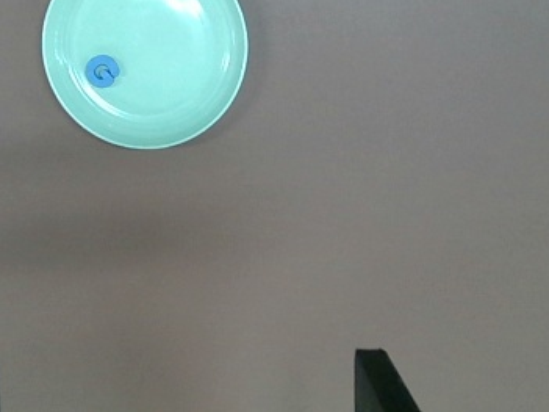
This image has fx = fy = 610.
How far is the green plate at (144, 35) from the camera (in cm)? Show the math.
Physical size ≈ 19.6 cm
Edges: (43, 44), (246, 44)
Size in pixels = 246 - 43 = 203 px
Depth = focal length * physical size / size in pixels = 610 * 19.6 / 203 = 58.9 cm
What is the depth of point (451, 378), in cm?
66.1
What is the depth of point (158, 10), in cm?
59.5
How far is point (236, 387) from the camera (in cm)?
66.8
